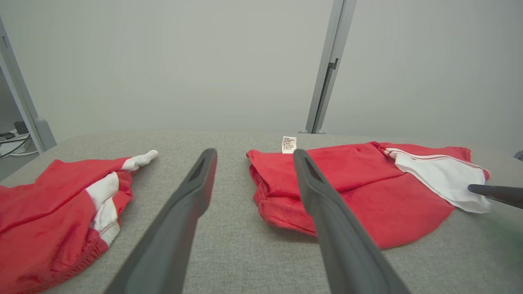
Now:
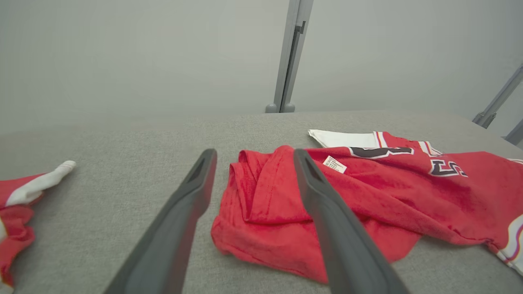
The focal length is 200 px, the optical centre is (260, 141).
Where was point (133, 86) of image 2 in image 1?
[188, 106]
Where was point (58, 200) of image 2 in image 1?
[146, 176]
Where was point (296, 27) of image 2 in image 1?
[330, 63]
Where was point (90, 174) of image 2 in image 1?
[168, 161]
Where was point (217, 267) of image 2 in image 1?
[272, 233]
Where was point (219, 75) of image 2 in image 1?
[259, 101]
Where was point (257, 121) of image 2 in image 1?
[296, 136]
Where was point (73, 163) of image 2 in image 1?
[157, 152]
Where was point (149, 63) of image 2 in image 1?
[204, 88]
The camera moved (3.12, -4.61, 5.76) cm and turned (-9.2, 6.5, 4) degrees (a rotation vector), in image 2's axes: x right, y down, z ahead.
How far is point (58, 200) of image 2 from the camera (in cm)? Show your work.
Match in image 1: (146, 176)
Lens distortion: too large to triangulate
Depth by eye ~ 20.6 cm
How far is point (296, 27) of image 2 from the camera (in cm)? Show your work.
Match in image 1: (330, 63)
Lens distortion: small
With the camera's turn undone = (330, 63) rotated by (9.2, -6.5, -4) degrees = (303, 22)
Disparity in x = 303 - 296 = 7 px, too small to triangulate
Depth by eye ~ 57.2 cm
